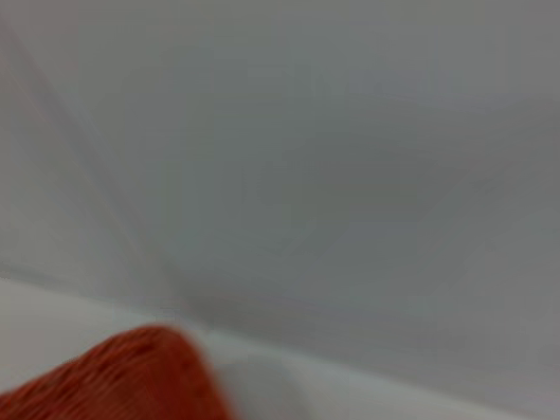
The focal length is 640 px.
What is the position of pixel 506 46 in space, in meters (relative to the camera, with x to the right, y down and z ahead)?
(0.071, -0.051, 0.201)

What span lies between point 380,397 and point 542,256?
0.197 metres

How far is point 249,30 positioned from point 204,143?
0.285ft

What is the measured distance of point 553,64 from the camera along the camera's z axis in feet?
0.652

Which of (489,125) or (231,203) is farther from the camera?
(231,203)

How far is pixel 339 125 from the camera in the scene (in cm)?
26.5

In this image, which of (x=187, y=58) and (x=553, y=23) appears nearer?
(x=553, y=23)

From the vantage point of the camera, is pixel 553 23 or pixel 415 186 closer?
pixel 553 23

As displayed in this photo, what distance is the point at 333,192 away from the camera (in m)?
0.303

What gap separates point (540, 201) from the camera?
247mm

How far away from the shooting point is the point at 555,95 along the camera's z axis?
0.680 feet

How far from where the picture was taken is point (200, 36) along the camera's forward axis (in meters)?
0.262

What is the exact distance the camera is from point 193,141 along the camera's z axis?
1.070ft

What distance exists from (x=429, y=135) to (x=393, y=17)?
0.053m

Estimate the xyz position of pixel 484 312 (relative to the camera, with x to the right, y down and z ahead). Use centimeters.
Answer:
(10.4, 5.2, 32.6)

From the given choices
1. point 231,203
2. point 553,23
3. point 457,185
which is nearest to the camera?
point 553,23

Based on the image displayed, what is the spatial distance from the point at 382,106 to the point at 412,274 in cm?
11.5

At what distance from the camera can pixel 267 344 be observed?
0.479m

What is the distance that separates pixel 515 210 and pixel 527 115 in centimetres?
5.2

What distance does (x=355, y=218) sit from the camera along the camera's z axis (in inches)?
12.33

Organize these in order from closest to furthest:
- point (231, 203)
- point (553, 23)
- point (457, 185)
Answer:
point (553, 23) < point (457, 185) < point (231, 203)

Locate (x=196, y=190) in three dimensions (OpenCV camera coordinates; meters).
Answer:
(-0.047, -0.011, 0.363)
